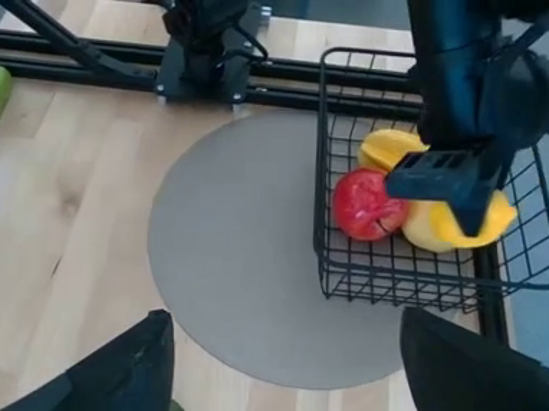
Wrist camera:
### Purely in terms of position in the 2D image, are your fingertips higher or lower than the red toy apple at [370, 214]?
Lower.

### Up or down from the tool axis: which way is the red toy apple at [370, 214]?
Down.

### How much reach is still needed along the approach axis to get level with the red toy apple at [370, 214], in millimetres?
Around 396 millimetres.

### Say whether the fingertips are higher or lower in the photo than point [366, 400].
Higher.

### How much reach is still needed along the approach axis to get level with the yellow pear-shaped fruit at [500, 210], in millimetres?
Around 283 millimetres.

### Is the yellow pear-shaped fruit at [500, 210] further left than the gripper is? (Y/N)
N.

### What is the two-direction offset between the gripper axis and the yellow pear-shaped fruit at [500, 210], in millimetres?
Right: 205 millimetres, down: 43 millimetres.

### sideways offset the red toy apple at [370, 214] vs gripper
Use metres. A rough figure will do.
Right: 0.13 metres.

